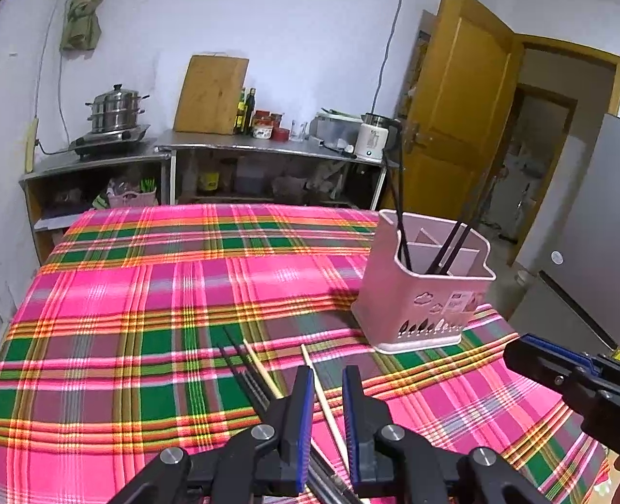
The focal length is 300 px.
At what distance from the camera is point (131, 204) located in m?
1.102

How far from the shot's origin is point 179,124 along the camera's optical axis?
4.570ft

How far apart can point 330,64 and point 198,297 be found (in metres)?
1.664

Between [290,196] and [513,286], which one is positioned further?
[513,286]

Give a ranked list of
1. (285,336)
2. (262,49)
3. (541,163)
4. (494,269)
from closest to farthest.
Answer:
(285,336) < (262,49) < (494,269) < (541,163)

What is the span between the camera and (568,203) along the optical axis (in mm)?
2034

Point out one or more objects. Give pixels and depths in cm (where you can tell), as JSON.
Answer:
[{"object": "pink utensil basket", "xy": [423, 293], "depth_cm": 29.8}, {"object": "grey fridge", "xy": [614, 230]}, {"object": "table", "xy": [141, 346], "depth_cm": 27.1}]

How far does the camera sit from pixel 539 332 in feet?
3.059

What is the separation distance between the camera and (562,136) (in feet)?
6.508

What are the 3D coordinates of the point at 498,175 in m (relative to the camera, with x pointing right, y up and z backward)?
(2.303, 1.048, -3.094)

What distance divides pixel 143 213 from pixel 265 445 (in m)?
0.597

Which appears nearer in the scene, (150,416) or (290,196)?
(150,416)

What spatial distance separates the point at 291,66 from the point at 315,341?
1627mm

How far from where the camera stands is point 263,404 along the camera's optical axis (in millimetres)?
241

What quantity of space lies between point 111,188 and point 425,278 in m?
1.316

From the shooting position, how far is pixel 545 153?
2630 millimetres

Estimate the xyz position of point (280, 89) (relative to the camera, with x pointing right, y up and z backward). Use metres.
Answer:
(-0.179, 0.933, -1.510)

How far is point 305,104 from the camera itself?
1604mm
